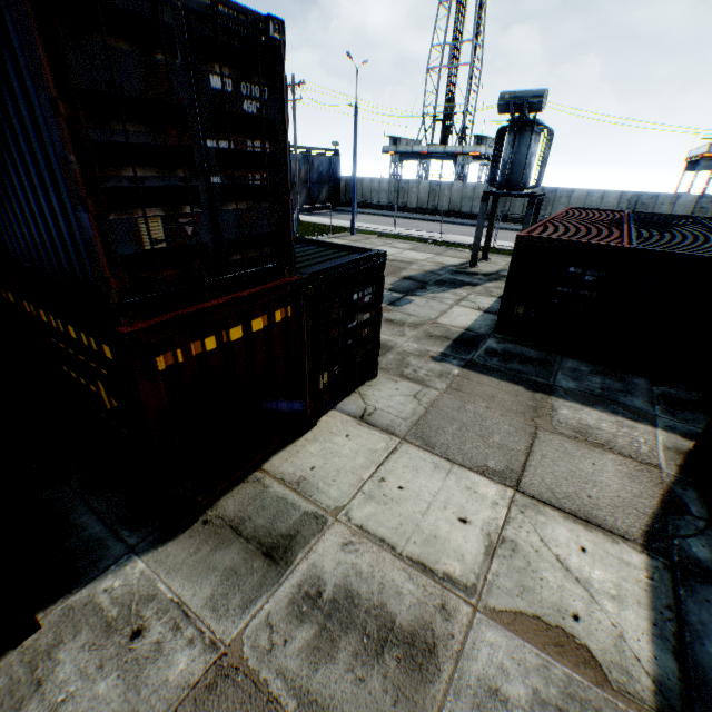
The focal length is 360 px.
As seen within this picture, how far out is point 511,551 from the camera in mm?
4824

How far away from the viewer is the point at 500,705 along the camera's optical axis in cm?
343

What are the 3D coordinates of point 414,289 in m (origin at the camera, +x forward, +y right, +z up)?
(15.04, 2.47, 2.80)

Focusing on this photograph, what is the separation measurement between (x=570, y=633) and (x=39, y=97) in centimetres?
739

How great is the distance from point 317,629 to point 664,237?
45.3 ft

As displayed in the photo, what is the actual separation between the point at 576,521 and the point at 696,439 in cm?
352

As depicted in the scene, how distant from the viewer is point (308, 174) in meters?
38.1

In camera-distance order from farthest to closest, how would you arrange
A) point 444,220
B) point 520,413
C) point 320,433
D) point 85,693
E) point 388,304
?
point 444,220 > point 388,304 > point 520,413 > point 320,433 > point 85,693

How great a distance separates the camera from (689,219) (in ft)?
51.9

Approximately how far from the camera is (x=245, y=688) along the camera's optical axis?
3480 millimetres

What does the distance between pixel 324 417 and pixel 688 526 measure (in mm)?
6024

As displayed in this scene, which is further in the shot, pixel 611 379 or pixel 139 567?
pixel 611 379

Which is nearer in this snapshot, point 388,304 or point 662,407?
point 662,407

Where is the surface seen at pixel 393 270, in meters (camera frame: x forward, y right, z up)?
(17.67, 1.85, 4.22)

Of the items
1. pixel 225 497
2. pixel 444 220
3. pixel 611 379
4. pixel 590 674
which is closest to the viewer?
pixel 590 674

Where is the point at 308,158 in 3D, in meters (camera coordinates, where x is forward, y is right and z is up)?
(37.47, -4.98, 20.78)

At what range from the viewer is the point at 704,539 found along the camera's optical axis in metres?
5.08

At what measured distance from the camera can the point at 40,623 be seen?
12.6ft

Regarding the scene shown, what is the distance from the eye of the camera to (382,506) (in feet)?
17.7

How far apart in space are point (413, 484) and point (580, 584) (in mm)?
2427

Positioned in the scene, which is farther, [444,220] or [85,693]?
[444,220]

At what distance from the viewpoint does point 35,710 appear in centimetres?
329

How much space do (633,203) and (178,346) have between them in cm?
3769
